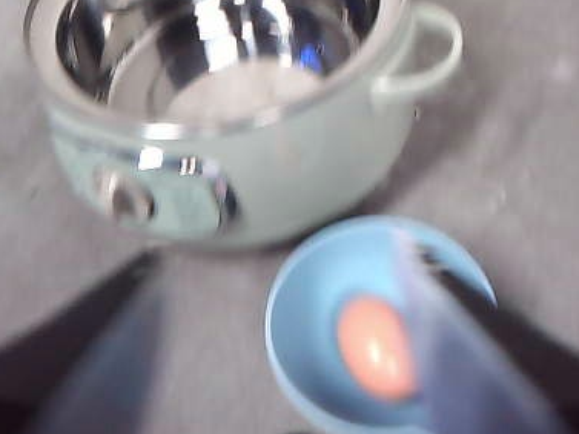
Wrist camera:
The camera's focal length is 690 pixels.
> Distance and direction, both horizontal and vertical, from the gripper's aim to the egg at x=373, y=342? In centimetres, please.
Go 4.6 cm right and 16.8 cm down.
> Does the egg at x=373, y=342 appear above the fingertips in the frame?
No.
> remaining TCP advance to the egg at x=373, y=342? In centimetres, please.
Roughly 18.6 cm.
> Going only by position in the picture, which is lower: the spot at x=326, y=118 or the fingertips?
In the picture, the fingertips appear lower than the spot at x=326, y=118.
